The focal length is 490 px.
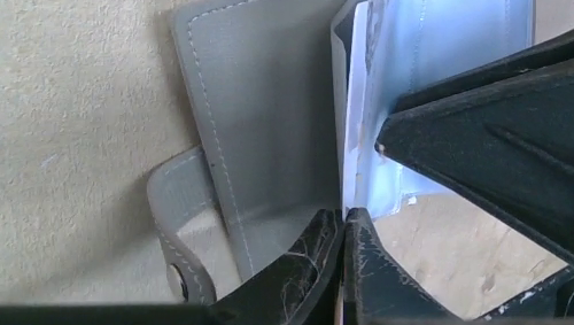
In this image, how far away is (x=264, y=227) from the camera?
174 mm

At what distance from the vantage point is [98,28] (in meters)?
0.12

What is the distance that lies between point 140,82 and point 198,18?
0.02 metres

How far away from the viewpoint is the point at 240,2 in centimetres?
13.9

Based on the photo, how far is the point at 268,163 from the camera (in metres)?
0.17

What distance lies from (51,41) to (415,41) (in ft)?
0.36

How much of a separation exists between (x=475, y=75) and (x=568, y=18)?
0.12 meters

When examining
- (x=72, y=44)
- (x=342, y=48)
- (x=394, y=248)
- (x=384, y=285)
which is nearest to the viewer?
(x=384, y=285)

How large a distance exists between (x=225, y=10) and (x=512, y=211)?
102 mm

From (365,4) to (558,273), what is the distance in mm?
287

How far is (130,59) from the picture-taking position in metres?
0.13

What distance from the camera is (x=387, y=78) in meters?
0.16

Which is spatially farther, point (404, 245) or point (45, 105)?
point (404, 245)

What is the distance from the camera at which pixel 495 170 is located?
14.1cm

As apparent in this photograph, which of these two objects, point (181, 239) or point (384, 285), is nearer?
point (384, 285)

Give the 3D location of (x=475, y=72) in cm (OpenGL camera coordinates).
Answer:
(6.2, 2.9, -15.4)

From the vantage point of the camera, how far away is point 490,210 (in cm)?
14.4

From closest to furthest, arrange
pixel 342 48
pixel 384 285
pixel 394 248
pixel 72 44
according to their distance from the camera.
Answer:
pixel 384 285, pixel 72 44, pixel 342 48, pixel 394 248

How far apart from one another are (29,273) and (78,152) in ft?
0.11

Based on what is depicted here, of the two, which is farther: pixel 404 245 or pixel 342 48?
pixel 404 245

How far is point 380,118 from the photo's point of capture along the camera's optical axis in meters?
0.16

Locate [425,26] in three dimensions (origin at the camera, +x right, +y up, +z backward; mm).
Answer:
(49, 48, -166)

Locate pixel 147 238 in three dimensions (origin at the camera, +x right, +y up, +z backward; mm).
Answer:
(-39, -22, -152)
